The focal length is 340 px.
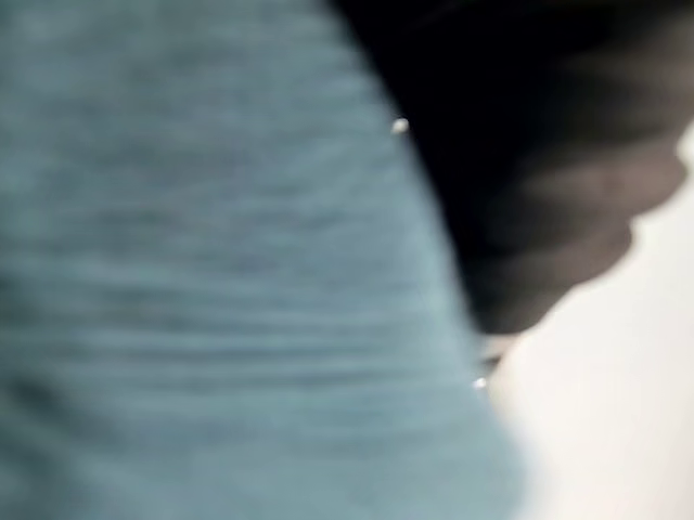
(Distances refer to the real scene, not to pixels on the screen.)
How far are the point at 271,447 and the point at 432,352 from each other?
0.029 meters

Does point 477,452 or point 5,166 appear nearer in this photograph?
point 5,166

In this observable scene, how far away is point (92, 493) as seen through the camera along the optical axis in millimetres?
37

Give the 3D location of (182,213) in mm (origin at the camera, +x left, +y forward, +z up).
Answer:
(23, 45, 9)

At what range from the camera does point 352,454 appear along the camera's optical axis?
0.050m

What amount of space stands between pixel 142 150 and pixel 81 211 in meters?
0.011

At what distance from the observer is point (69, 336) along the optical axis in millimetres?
39

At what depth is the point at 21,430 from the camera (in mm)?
34

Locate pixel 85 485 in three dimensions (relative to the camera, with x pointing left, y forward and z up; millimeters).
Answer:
(29, 37, -22)

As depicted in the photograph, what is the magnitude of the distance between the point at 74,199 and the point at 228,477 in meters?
0.038

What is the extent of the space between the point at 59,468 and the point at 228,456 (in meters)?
0.017

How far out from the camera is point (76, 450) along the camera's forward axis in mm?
36

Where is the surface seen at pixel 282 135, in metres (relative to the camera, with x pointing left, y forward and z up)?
(0.011, 0.052, 0.022)

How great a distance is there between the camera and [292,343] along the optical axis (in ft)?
0.166

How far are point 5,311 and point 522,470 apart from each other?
3.26 inches

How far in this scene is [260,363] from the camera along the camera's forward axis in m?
0.048

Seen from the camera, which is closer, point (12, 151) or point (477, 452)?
point (12, 151)

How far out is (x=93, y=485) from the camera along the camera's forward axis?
0.122 ft

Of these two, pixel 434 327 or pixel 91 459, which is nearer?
pixel 91 459

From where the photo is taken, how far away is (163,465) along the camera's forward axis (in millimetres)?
41
